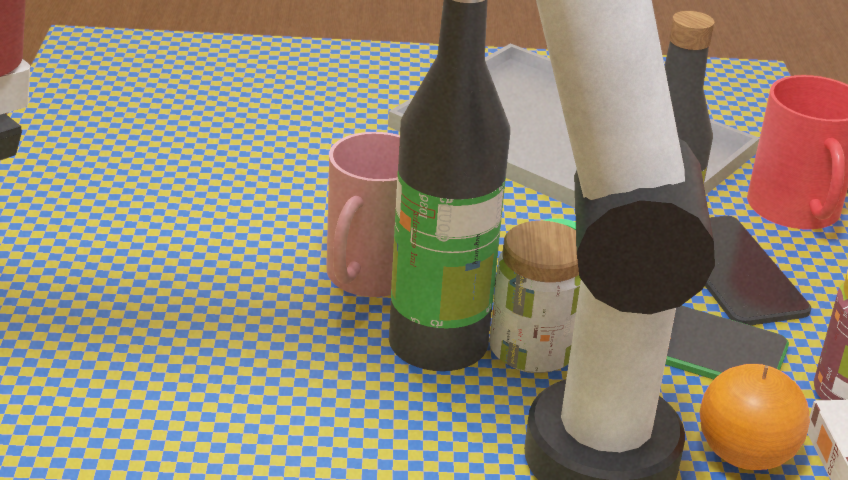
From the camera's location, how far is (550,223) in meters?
1.038

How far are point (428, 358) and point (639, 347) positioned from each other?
0.206 metres

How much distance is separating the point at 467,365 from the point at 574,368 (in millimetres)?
148

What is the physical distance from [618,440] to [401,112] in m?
0.513

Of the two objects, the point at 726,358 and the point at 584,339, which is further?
the point at 726,358

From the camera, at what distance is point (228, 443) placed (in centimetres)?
96.6

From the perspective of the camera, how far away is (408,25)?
3124mm

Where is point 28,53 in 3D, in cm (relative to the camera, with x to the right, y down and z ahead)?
(-81.3, -38.3, 290.9)

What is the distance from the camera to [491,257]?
100.8cm

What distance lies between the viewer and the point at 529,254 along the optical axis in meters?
1.002

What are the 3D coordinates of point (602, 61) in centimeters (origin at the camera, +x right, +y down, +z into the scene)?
(9.8, -9.8, 77.4)

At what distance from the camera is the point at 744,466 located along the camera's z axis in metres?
0.954

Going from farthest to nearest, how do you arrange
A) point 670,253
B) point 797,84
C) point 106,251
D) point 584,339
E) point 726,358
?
point 797,84 → point 106,251 → point 726,358 → point 584,339 → point 670,253

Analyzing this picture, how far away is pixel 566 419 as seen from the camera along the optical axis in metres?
0.941

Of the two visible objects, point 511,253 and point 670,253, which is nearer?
point 670,253

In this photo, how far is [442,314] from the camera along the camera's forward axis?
3.330 feet

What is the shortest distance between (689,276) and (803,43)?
2476mm
